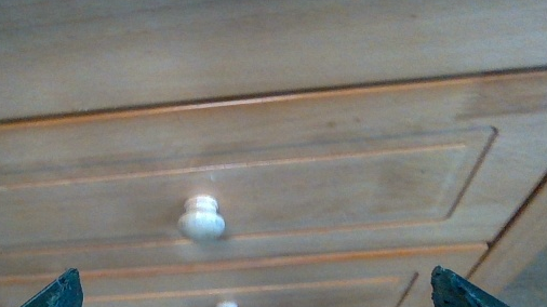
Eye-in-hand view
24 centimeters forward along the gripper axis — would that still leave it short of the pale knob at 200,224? nope
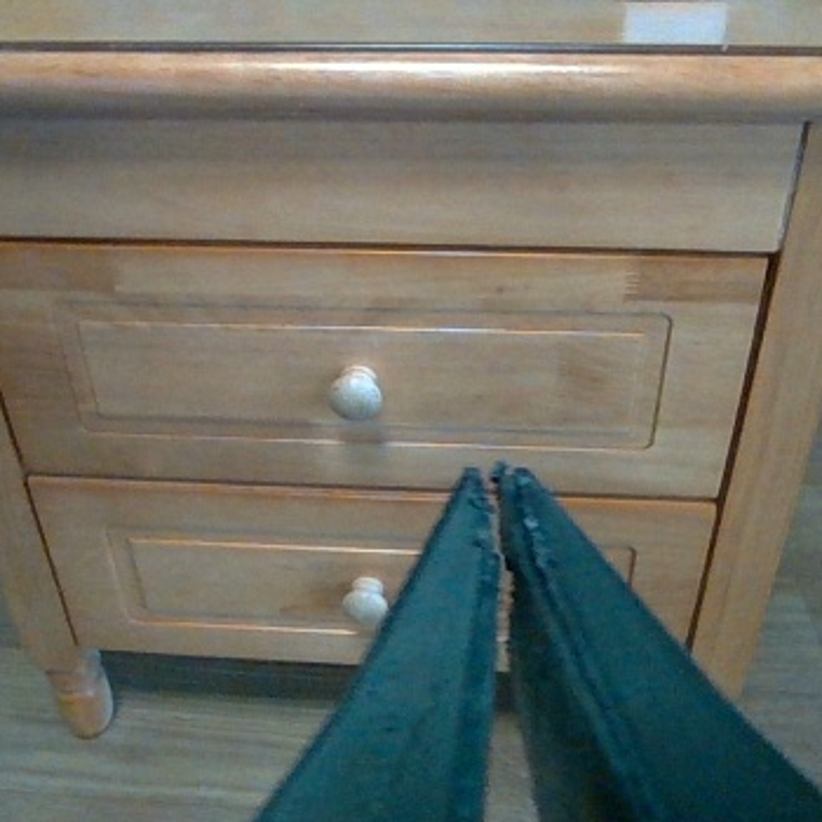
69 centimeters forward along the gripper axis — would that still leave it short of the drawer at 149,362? nope
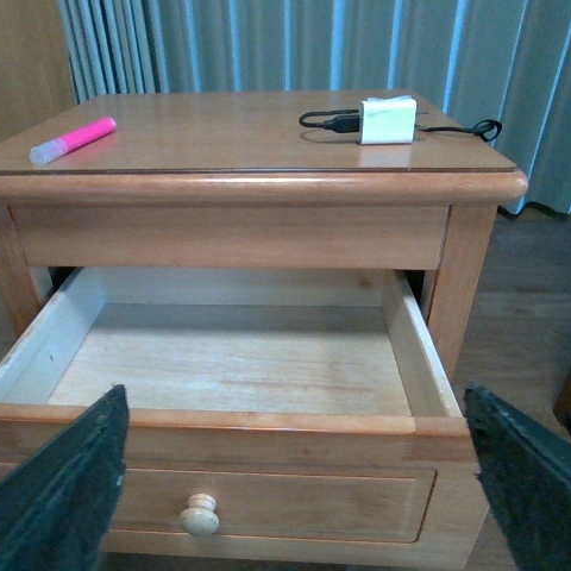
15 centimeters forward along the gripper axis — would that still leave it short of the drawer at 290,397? yep
